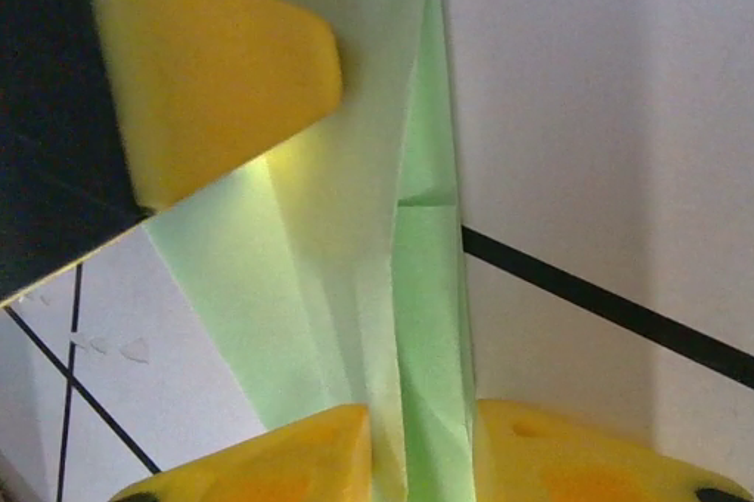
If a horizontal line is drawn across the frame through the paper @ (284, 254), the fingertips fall below it.
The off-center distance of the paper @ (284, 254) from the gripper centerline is 3 centimetres left.
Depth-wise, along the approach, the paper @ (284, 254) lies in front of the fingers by 4 centimetres.
